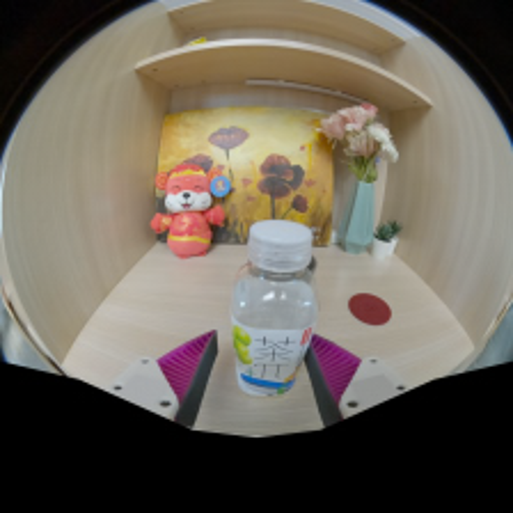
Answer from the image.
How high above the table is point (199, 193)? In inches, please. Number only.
6.1
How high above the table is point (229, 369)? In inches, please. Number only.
0.0
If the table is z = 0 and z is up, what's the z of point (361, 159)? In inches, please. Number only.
10.5
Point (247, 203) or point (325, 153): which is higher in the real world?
point (325, 153)
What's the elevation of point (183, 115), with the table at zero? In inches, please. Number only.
15.1
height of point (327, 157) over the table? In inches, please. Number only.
10.1
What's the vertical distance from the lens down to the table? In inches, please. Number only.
8.7
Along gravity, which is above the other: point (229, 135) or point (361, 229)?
point (229, 135)
